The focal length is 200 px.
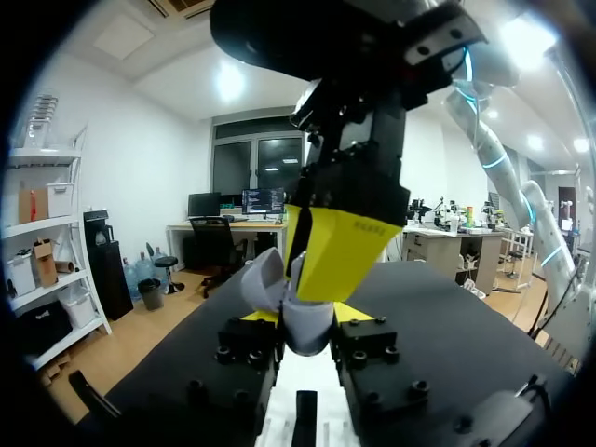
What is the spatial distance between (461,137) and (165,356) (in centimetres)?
383.4

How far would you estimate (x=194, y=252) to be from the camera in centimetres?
259.5

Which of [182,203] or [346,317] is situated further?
[182,203]

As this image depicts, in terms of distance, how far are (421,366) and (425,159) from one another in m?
2.953

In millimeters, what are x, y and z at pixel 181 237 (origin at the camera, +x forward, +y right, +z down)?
(2492, -1874, 138)

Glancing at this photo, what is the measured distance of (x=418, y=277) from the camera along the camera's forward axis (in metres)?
0.521

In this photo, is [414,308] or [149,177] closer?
[414,308]

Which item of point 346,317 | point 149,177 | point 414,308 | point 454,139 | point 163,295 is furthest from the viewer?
point 454,139

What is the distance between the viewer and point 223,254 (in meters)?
1.818

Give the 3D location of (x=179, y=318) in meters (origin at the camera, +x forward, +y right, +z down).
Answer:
(1.337, -1.137, 0.813)

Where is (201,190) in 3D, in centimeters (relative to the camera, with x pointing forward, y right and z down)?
(292.7, -177.4, -62.9)

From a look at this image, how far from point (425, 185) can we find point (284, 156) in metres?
2.184

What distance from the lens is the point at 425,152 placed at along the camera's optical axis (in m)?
2.367

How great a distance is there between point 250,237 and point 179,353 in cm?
222.2

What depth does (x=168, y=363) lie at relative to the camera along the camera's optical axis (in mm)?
180

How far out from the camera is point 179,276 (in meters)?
2.270

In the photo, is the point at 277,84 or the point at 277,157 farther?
the point at 277,157

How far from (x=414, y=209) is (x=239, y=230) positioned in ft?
6.062

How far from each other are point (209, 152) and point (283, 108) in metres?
1.469

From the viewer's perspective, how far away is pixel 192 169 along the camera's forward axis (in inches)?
104.30

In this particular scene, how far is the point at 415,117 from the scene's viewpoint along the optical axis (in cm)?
230.9

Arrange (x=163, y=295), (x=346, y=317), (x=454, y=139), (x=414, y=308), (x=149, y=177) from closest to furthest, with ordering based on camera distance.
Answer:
1. (x=346, y=317)
2. (x=414, y=308)
3. (x=163, y=295)
4. (x=149, y=177)
5. (x=454, y=139)

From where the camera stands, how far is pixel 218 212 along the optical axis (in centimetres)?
252.0
